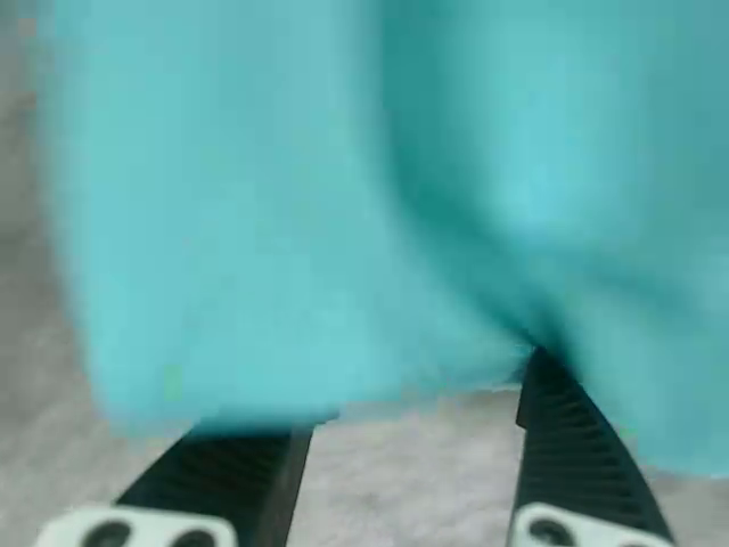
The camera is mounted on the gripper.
Judging by eye, point (54, 435) is 0.149 metres from the camera.
Measured from the camera, point (152, 457) is 0.152 metres away.
The actual distance between point (54, 435) and point (40, 383) is close to 0.020 metres.
